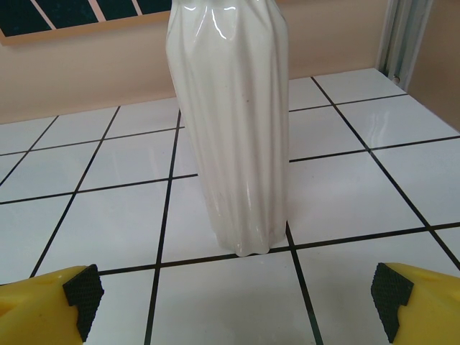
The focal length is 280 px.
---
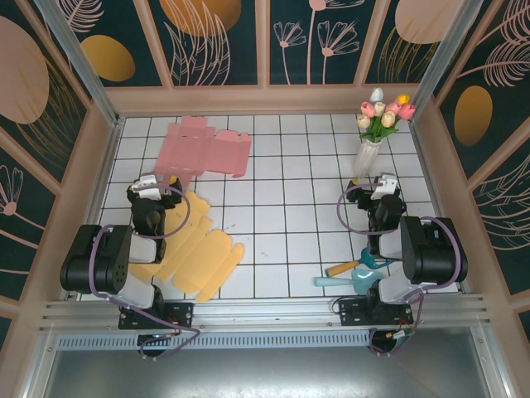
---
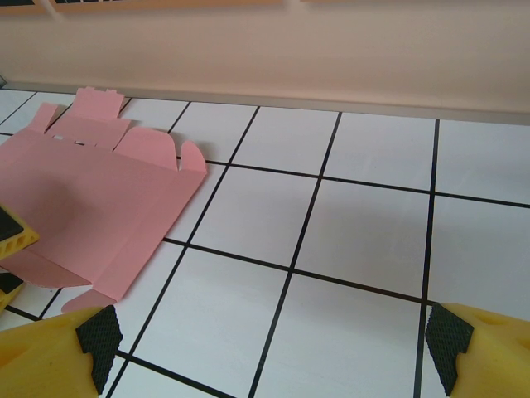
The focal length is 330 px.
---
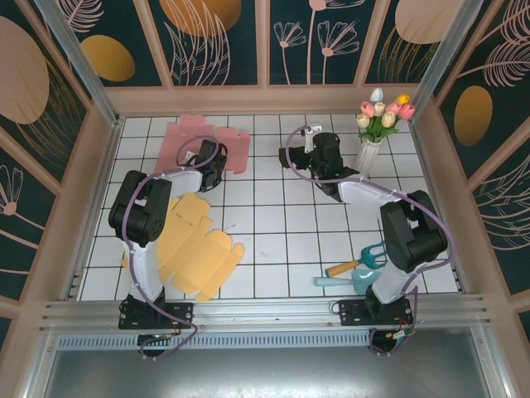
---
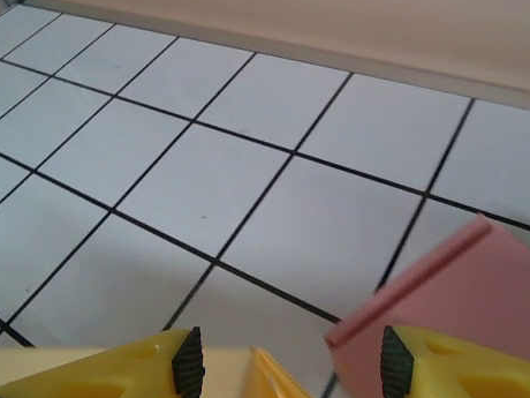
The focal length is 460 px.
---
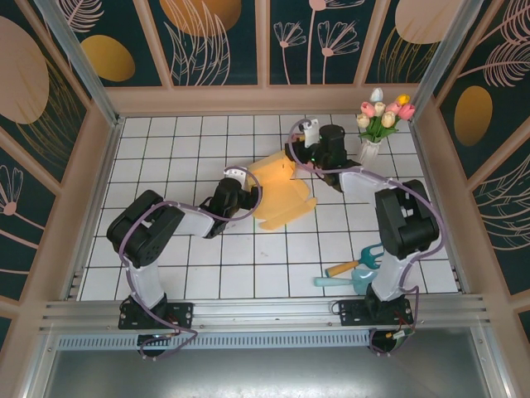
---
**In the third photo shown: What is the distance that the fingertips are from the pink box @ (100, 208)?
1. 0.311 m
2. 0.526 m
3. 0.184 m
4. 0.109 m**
1

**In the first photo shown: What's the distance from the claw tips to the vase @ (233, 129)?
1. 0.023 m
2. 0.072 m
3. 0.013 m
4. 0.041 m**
2

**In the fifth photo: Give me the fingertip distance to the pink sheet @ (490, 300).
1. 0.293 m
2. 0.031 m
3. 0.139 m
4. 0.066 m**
3

